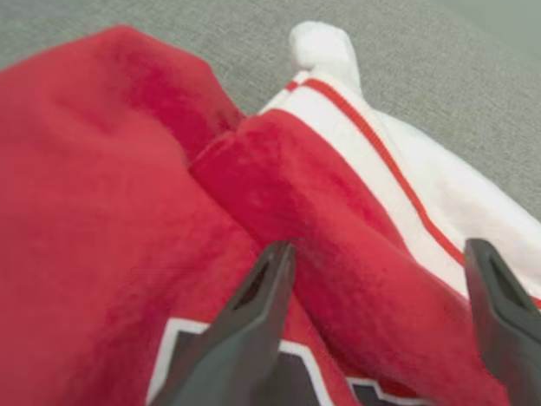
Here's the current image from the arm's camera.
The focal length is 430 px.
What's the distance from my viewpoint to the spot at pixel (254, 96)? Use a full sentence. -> The estimated depth of the spot at pixel (254, 96) from the camera is 18.1 centimeters.
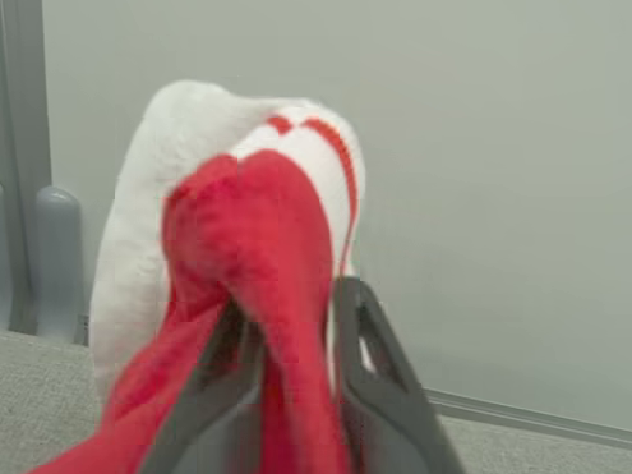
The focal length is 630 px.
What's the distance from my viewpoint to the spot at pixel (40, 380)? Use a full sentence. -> The estimated depth of the spot at pixel (40, 380) from the camera is 26.8 centimeters.
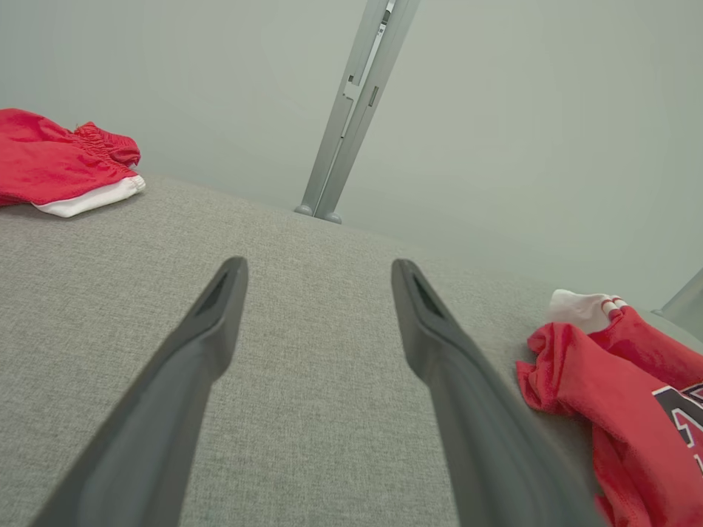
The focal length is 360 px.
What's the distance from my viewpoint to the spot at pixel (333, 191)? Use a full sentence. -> The estimated depth of the spot at pixel (333, 191) from the camera is 73.7 centimeters.
